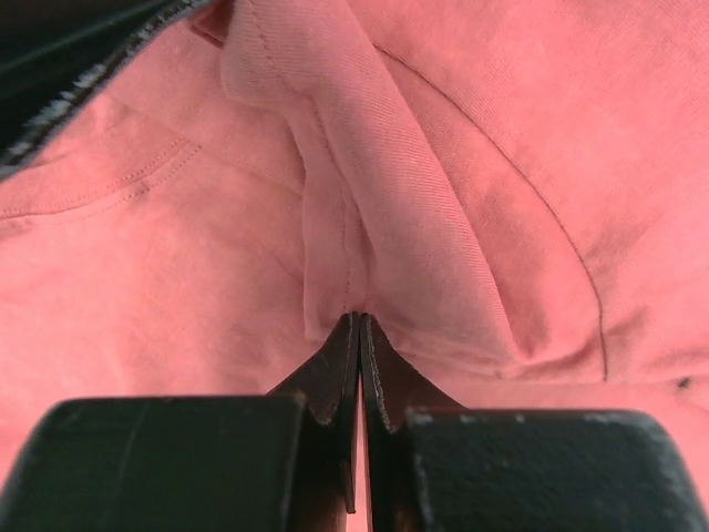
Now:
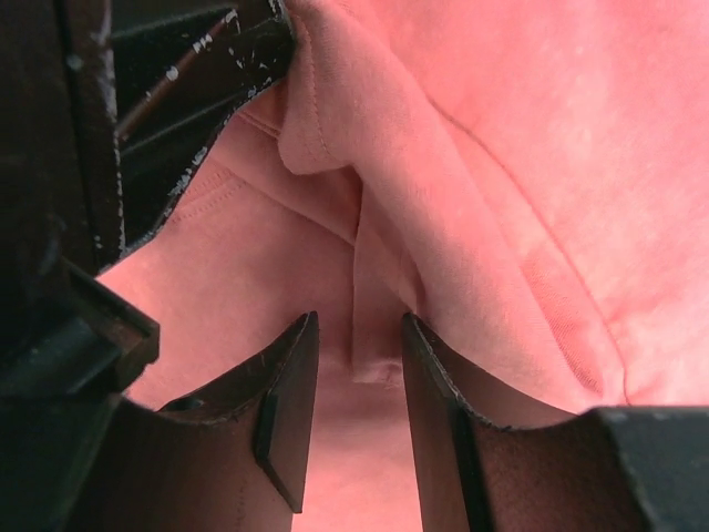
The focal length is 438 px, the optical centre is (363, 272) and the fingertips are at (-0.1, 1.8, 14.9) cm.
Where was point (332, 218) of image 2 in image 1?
[281, 171]
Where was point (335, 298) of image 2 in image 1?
[292, 253]
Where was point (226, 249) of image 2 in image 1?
[189, 213]
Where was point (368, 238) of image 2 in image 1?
[314, 190]
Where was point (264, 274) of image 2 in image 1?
[225, 234]
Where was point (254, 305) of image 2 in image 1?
[220, 265]
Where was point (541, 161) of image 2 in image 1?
[486, 83]
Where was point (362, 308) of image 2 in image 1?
[313, 264]
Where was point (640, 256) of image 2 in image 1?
[621, 179]
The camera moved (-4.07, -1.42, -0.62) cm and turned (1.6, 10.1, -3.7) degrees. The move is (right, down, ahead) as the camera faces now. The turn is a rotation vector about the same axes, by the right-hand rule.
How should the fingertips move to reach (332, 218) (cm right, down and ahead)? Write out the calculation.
Same point in image 1: (281, 171)
Lens distortion: small
Corrected for the turn = (281, 171) rotated by (-1.6, -10.1, 3.7) degrees = (205, 171)
Shift in x = 205 - 332 = -127 px
Pixels from centre = 205 - 363 = -158 px
Depth = (focal length * move right - pixels from centre * move ahead) / shift = (438 * (-4.07) - (-158) * (-0.62)) / (-127) = (-1782.66 - 97.96) / (-127) = -1880.62 / (-127) = 14.8 cm
Right of the camera = (x - centre x) * depth / focal length = (332 - 363) * 14.8 / 438 = -1.0 cm
Down from the camera = (y - centre y) * depth / focal length = (218 - 272) * 14.8 / 438 = -1.8 cm
Offset = (right, down, depth) - fingertips = (-1.0, -1.8, 14.8) - (-0.1, 1.8, 14.9) = (-0.9, -3.6, -0.1) cm
Is that point where the fingertips would close? no
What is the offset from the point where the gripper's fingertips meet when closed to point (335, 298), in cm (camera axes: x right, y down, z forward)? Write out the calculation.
Same point in image 1: (292, 253)
Lens distortion: small
Corrected for the turn = (292, 253) rotated by (-1.6, -10.1, 3.7) degrees = (211, 257)
Shift in x = 211 - 335 = -124 px
Pixels from centre = 211 - 363 = -152 px
Depth = (focal length * move right - pixels from centre * move ahead) / shift = (438 * (-4.07) - (-152) * (-0.62)) / (-124) = (-1782.66 - 94.24) / (-124) = -1876.9 / (-124) = 15.1 cm
Right of the camera = (x - centre x) * depth / focal length = (335 - 363) * 15.1 / 438 = -1.0 cm
Down from the camera = (y - centre y) * depth / focal length = (298 - 272) * 15.1 / 438 = 0.9 cm
Offset = (right, down, depth) - fingertips = (-1.0, 0.9, 15.1) - (-0.1, 1.8, 14.9) = (-0.9, -0.9, 0.2) cm
Is that point where the fingertips would close? maybe
